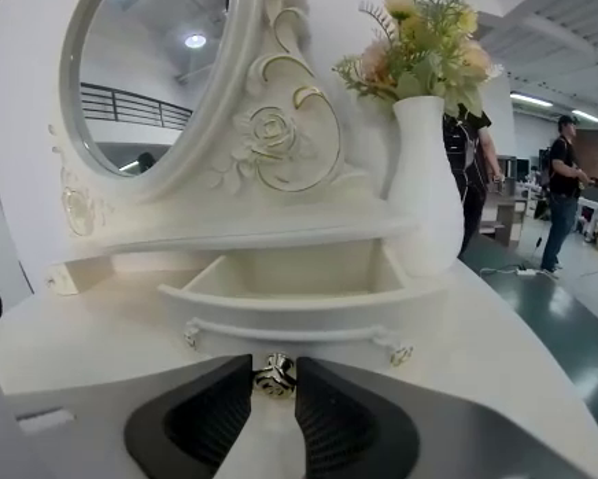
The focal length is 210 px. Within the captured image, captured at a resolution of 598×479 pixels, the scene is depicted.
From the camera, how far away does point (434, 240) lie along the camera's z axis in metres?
0.215

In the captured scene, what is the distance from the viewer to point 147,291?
0.893 feet

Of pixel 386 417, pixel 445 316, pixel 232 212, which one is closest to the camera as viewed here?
pixel 386 417

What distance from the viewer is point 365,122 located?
250 mm

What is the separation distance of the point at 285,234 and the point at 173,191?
250mm

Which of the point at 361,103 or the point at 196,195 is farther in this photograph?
the point at 196,195

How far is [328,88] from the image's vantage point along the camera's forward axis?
9.20 inches

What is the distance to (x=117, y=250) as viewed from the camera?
0.711 ft

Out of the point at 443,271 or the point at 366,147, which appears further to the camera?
the point at 366,147

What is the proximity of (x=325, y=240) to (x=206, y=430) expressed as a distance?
0.132 metres

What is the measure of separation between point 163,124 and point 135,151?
3.126 feet

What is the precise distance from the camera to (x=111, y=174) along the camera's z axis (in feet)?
1.035

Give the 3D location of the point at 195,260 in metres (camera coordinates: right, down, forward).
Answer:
(-0.178, 0.034, 0.330)

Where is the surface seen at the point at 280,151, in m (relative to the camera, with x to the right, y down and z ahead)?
(-0.022, -0.112, 0.255)

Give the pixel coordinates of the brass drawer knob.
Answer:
(276,369)

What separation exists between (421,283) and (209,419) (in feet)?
0.750

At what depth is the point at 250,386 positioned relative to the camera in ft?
0.299

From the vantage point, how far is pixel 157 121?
3705 mm
